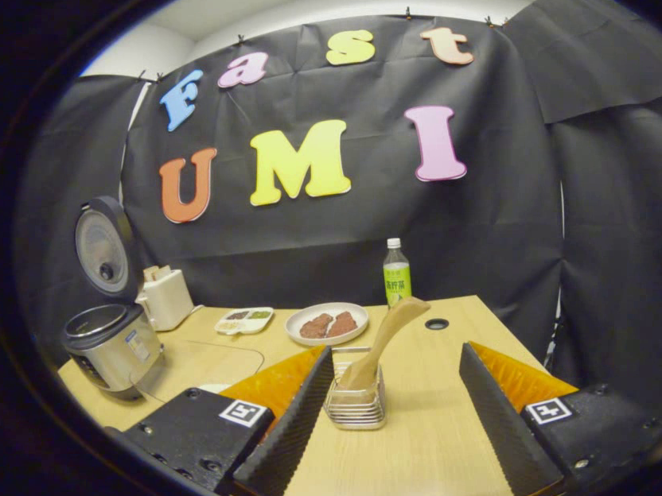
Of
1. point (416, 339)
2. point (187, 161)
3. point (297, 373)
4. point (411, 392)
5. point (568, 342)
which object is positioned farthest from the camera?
point (187, 161)

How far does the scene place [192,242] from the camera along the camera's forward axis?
3.013ft

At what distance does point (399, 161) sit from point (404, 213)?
19.0cm

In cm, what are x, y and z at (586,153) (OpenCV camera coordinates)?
(76.2, -35.1, 42.8)

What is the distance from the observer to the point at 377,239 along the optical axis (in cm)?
78.0

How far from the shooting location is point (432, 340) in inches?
18.54

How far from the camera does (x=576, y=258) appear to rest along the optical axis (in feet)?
1.806

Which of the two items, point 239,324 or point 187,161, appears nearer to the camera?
point 239,324

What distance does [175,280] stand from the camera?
0.755 m

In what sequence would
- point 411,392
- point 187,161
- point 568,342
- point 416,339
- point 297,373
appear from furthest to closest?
point 187,161 > point 568,342 > point 416,339 > point 411,392 > point 297,373

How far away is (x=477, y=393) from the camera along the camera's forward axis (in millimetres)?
93

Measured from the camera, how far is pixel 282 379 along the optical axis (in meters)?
0.109

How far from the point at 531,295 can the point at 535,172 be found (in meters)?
0.514

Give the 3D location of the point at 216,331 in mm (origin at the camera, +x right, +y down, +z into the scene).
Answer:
(-338, 262, 641)

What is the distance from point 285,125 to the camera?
82.2 cm

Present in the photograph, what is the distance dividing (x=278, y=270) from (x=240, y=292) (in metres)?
0.186

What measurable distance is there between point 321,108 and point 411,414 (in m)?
0.991

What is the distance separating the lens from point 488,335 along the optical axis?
1.402ft

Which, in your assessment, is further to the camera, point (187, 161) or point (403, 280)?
point (187, 161)

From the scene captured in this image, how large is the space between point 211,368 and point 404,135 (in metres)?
0.899

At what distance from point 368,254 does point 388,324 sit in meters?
0.528

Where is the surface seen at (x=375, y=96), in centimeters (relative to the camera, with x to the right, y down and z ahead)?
(12.1, -60.7, 74.4)
